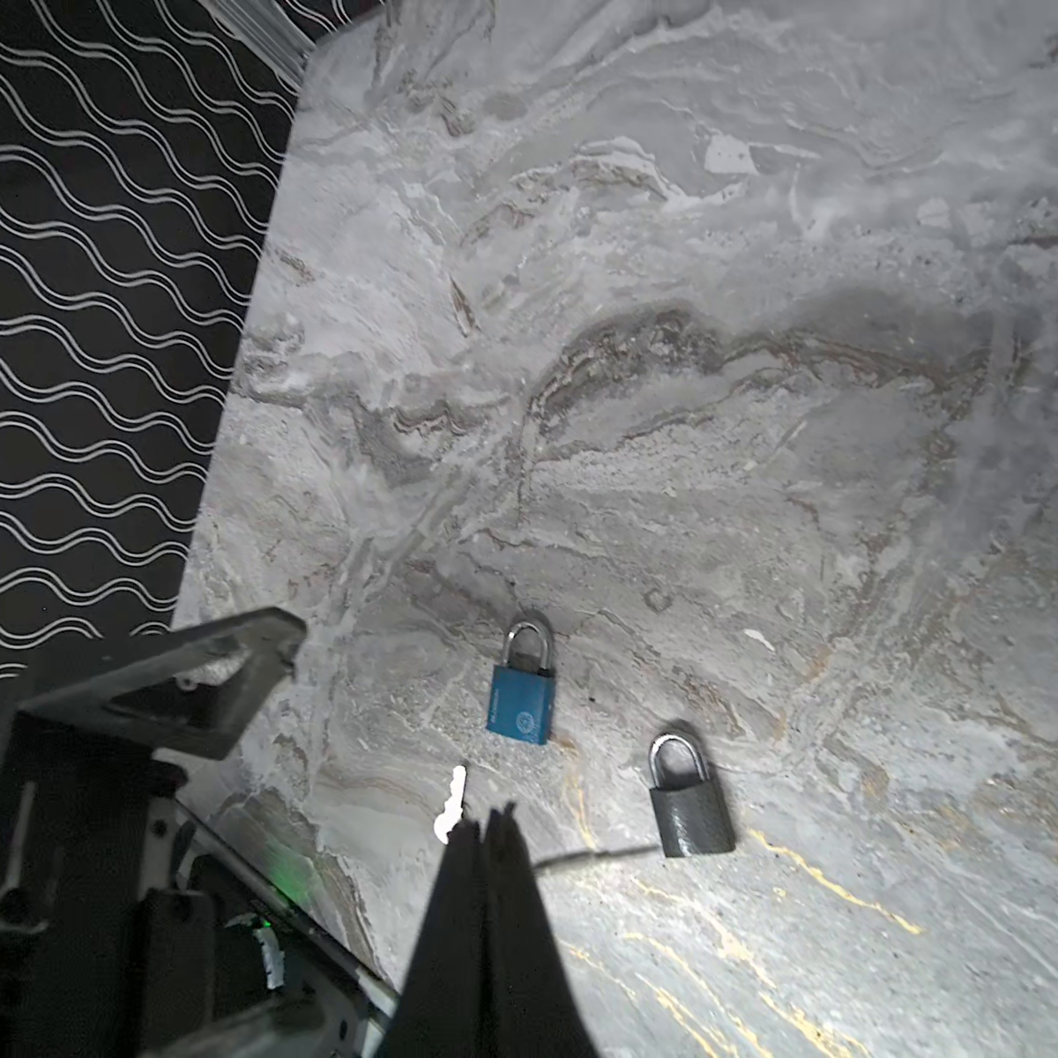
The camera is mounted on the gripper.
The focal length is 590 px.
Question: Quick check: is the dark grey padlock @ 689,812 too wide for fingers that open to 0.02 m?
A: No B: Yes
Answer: B

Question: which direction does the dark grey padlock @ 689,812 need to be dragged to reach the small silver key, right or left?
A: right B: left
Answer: B

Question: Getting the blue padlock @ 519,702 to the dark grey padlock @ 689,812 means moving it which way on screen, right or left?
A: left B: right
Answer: B

